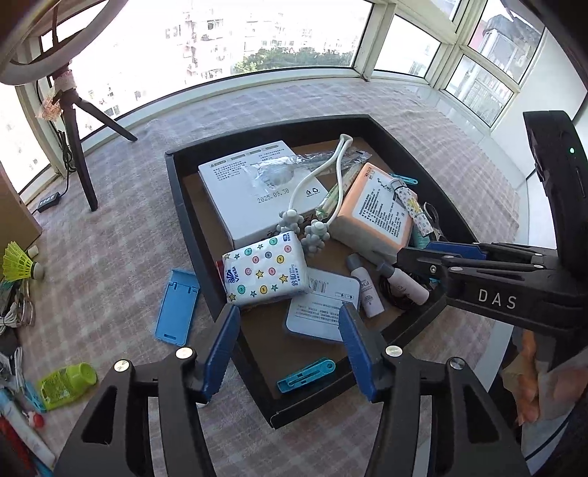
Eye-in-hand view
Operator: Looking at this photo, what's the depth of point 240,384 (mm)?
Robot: I'd say 181 mm.
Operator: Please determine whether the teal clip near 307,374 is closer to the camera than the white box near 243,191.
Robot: yes
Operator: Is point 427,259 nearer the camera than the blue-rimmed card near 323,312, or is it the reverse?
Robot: point 427,259
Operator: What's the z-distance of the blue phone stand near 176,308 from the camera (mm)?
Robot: Somewhere near 199 mm.
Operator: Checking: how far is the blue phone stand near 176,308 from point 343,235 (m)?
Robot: About 0.190 m.
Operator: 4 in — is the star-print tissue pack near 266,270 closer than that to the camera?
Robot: no
